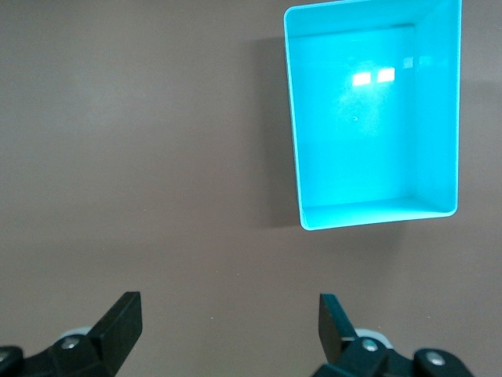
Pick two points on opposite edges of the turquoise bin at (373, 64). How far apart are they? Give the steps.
Real size: about 24.8 cm
Edges: (292, 117), (458, 107)
Apparent size = sqrt((458 - 292)^2 + (117 - 107)^2) = 166 px
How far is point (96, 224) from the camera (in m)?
0.582
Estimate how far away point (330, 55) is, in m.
0.517
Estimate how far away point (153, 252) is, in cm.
59.0
